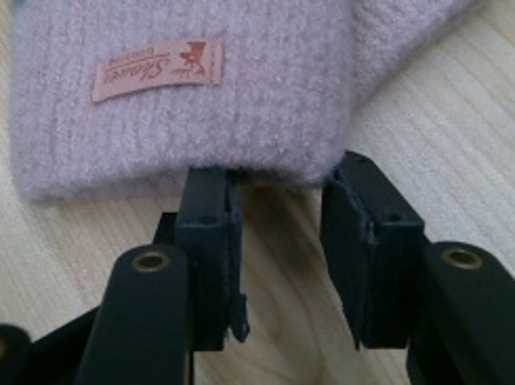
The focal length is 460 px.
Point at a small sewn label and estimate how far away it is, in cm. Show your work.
Position in the image: (156, 68)
Edge pixels: (96, 77), (221, 59)
Size in the image = sqrt((221 - 96)**2 + (77 - 59)**2) = 126 px
Actual size ~ 2.9 cm
Depth = focal length * actual size / size in the image = 460 * 2.9 / 126 = 10.6 cm
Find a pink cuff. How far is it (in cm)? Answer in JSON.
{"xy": [160, 123], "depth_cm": 9.7}
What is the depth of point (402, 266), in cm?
7.1
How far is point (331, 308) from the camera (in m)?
0.109
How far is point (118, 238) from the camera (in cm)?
11.5
